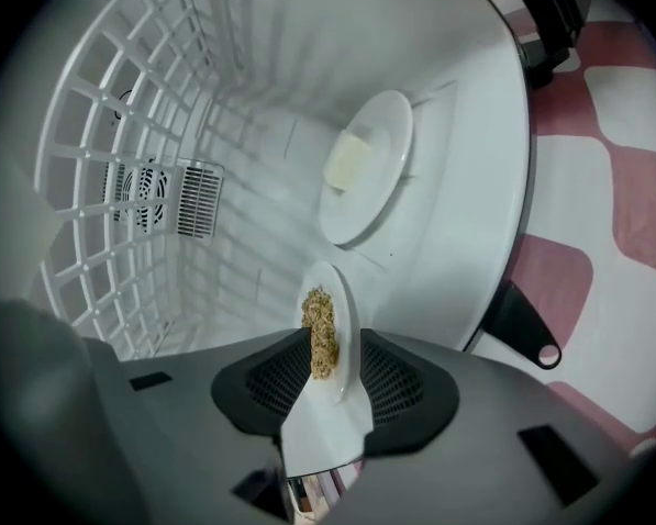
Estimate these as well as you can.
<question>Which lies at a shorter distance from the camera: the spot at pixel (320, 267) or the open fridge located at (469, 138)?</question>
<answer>the open fridge located at (469, 138)</answer>
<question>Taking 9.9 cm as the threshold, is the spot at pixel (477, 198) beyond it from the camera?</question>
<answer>no</answer>
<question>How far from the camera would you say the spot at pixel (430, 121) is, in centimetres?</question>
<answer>7.5 cm</answer>
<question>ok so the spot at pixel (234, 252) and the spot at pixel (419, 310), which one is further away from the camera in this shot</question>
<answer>the spot at pixel (234, 252)</answer>
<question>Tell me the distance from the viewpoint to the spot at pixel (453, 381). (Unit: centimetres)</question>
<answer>4.6 cm</answer>
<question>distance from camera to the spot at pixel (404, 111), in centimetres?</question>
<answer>7.9 cm</answer>
